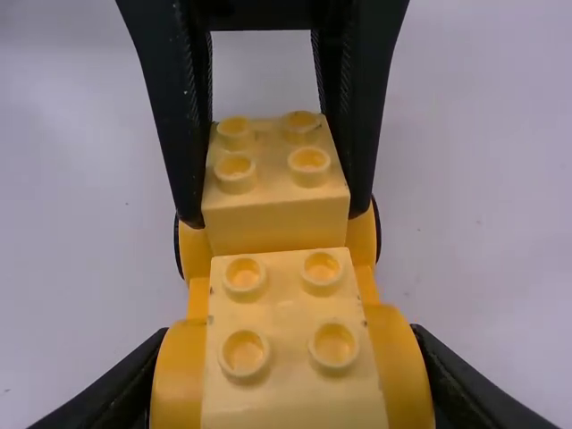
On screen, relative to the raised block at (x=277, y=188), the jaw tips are lower.
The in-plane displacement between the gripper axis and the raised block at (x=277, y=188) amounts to 0 centimetres left and 4 centimetres up.
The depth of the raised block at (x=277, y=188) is 8 centimetres.
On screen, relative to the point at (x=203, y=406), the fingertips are higher.
